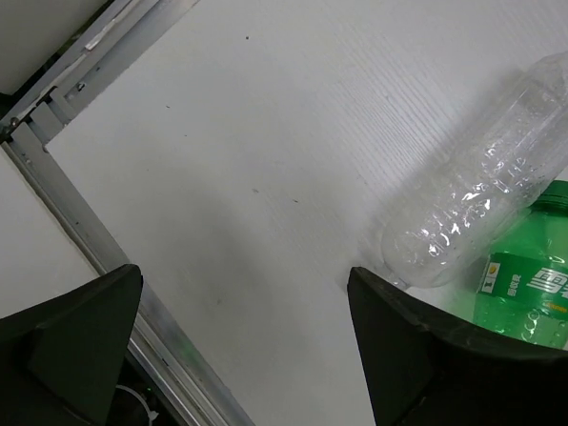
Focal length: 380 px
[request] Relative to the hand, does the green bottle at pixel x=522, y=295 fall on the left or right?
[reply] Right.
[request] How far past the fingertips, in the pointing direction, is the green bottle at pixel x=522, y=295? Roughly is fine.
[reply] 4 centimetres.
